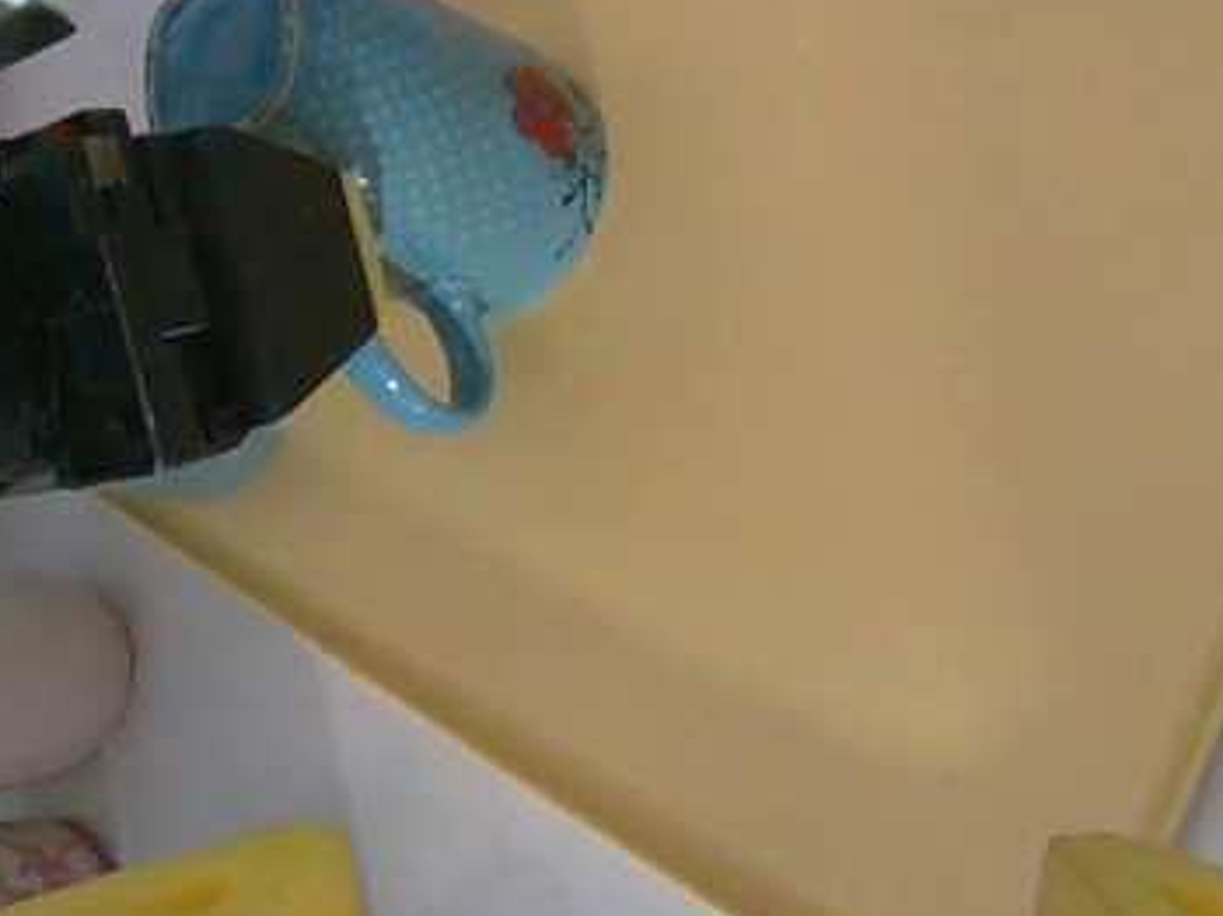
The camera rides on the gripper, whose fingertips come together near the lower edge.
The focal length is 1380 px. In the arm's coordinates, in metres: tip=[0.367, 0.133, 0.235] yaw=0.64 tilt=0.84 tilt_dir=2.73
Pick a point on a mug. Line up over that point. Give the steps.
Mug: pixel (469, 141)
Going straight down, the gripper lands at: (1205, 786)
Gap right in the picture: about -0.151 m
Gap up in the picture: about 0.150 m
Picture right, in the arm's axes = (cos(yaw), sin(yaw)) = (cos(0.64), sin(0.64)) = (0.802, 0.597)
Picture up, in the arm's axes = (-sin(yaw), cos(yaw)) = (-0.597, 0.802)
Move = gap right * picture right + gap up * picture up = -0.151 * (0.802, 0.597) + 0.150 * (-0.597, 0.802) = (-0.211, 0.030) m
Target = tip + move = (0.367, 0.133) + (-0.211, 0.030) = (0.156, 0.163) m
Length of the move = sqrt((-0.211)^2 + 0.030^2) = 0.213 m
Lined up to begin with (within 0.02 m)? 0.213 >= 0.02, so no
